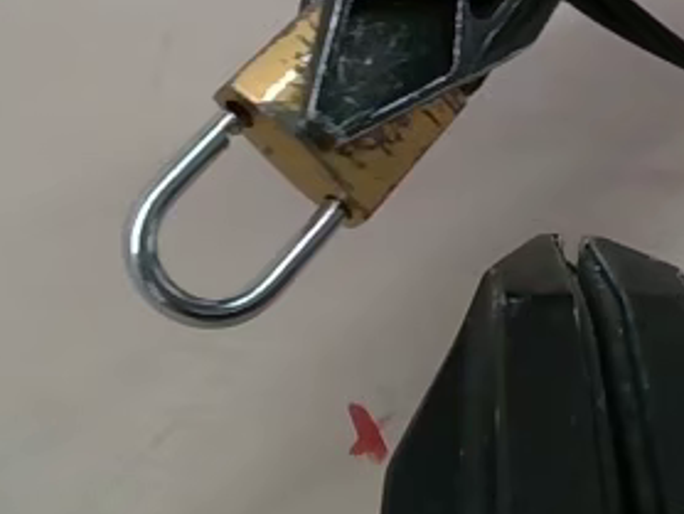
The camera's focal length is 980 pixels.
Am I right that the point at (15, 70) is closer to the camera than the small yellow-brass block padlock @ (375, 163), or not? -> no
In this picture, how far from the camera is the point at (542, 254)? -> Estimated at 8.6 cm.
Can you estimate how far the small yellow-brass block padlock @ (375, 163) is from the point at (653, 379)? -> I'd say 5.0 cm.
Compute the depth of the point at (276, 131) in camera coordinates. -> Roughly 10.4 cm.
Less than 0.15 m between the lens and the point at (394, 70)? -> yes
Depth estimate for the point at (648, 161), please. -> About 23.3 cm.
